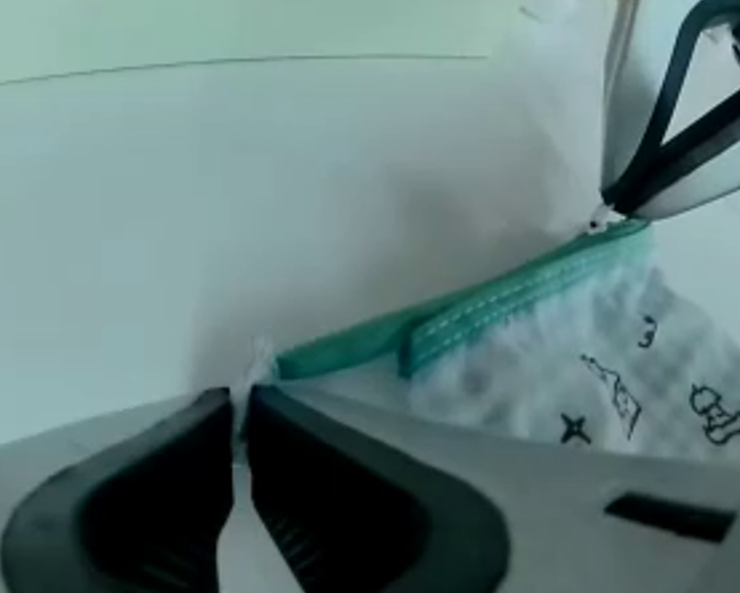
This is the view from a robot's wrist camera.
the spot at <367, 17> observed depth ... 7 inches
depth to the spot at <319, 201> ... 6 inches
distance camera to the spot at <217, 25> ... 6 inches
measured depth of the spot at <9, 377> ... 4 inches
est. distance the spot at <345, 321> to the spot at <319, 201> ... 2 inches
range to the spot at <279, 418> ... 4 inches
